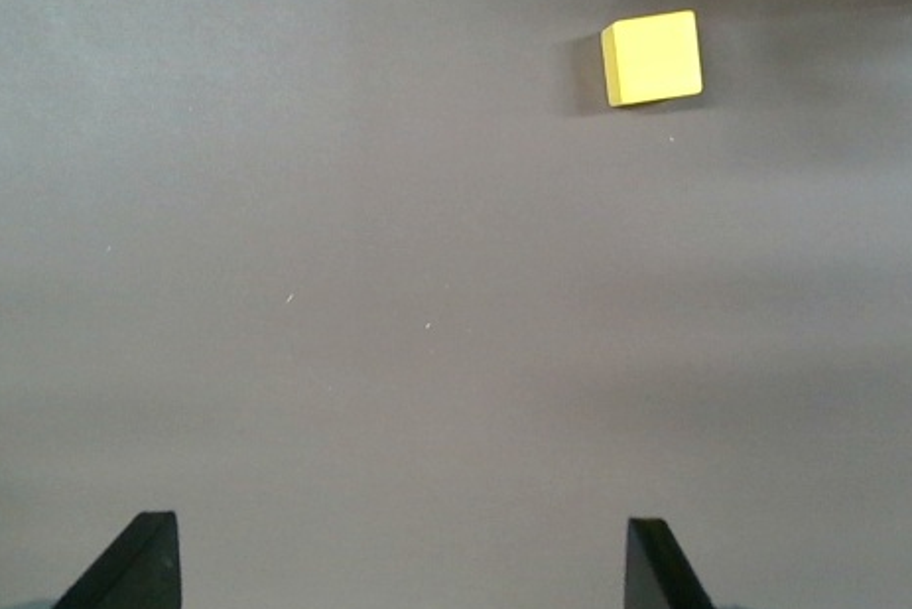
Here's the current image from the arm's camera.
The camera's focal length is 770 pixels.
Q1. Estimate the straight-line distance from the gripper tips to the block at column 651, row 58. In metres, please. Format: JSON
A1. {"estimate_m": 0.369}

